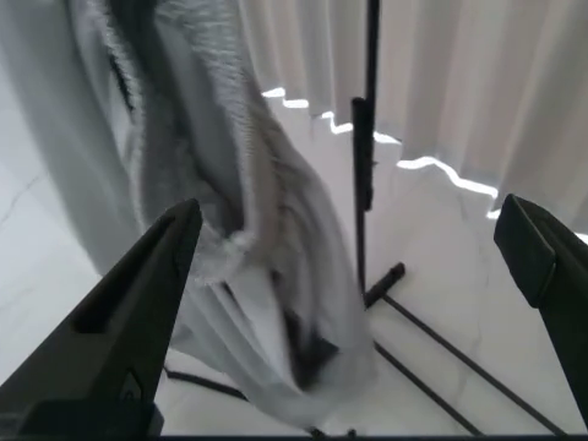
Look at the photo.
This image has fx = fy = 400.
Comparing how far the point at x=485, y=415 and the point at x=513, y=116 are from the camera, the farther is the point at x=513, y=116.
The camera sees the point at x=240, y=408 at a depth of 1127 mm.
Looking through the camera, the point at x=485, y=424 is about 977 mm away.
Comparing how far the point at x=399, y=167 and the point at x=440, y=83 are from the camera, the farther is the point at x=399, y=167.
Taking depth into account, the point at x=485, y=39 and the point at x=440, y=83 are 228 mm apart.
